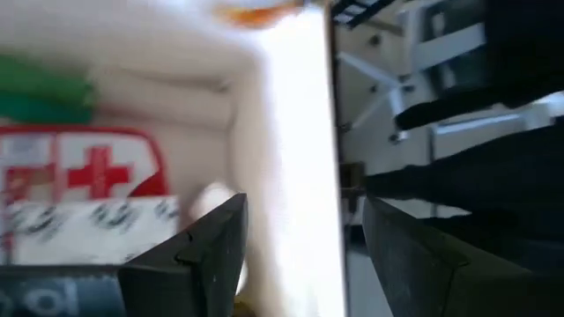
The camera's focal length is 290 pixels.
In this wrist-cam shot, is the red case at column 97, row 167 on the left or the right side of the fingers?

left

If we only count the gripper's forward direction, how far is the red case at column 97, row 167 from the fingertips?

0.142 m

